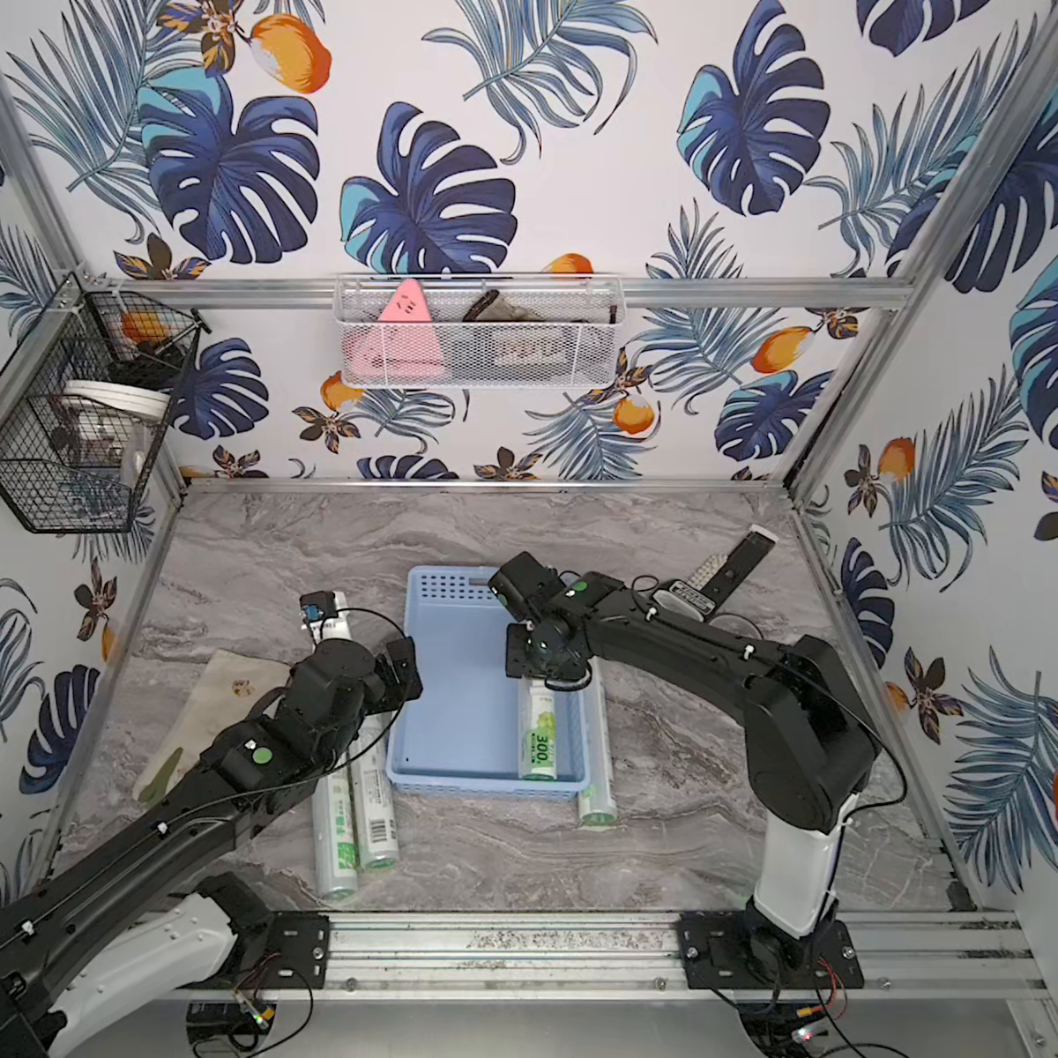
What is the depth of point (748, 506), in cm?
121.1
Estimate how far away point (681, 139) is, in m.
0.818
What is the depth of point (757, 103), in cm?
79.3
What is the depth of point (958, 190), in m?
0.849
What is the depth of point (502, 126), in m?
0.806
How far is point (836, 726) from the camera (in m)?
0.532
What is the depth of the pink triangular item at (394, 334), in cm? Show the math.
Endpoints: (394, 290), (394, 378)
Real span ≈ 11.6 cm
Span in pixels = 378 - 290 = 88 px
Focal length ≈ 660 px
Distance from the camera = focal length × real span / span in pixels = 660 × 11.6 / 88 = 87.0 cm
